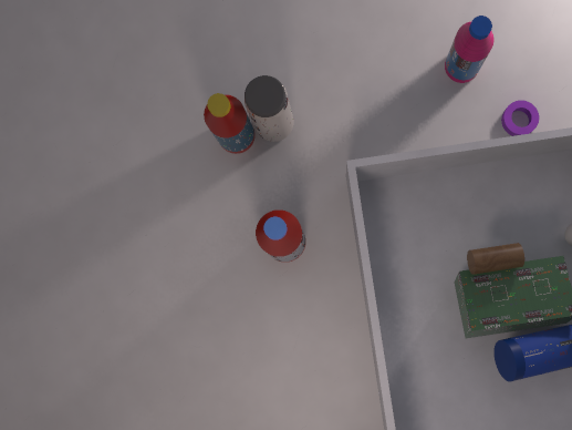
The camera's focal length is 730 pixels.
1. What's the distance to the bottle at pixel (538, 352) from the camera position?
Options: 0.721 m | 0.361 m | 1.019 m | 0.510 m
1.019 m
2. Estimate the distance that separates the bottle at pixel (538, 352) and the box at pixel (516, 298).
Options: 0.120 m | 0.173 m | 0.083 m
0.083 m
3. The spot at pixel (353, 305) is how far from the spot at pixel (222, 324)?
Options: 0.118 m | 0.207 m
0.207 m
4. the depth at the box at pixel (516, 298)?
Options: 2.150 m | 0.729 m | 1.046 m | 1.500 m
1.046 m
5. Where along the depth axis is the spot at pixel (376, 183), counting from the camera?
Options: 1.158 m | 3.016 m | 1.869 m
1.158 m
